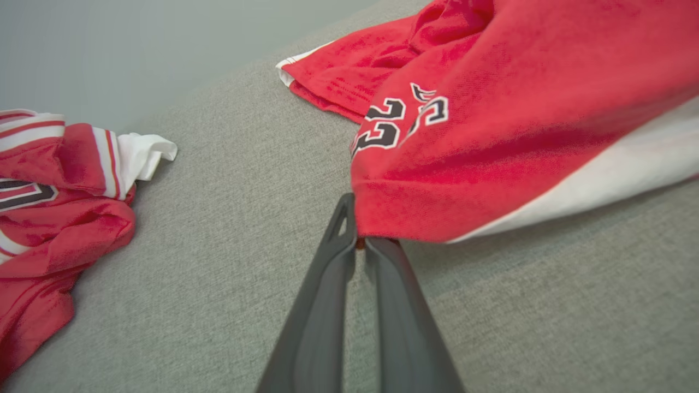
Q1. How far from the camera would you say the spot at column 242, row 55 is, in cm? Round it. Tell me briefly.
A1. Maybe 49 cm.

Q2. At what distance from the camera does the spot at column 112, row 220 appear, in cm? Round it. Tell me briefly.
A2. Roughly 18 cm from the viewpoint.

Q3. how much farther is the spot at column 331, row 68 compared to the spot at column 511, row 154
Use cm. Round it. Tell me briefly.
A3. 12 cm, approximately.

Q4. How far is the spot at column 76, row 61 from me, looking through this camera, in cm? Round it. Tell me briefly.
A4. About 48 cm from the camera.

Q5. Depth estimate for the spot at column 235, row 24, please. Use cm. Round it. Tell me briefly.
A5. The depth is 48 cm.

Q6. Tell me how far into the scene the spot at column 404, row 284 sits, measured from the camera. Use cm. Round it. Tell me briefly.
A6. Looks like 7 cm.

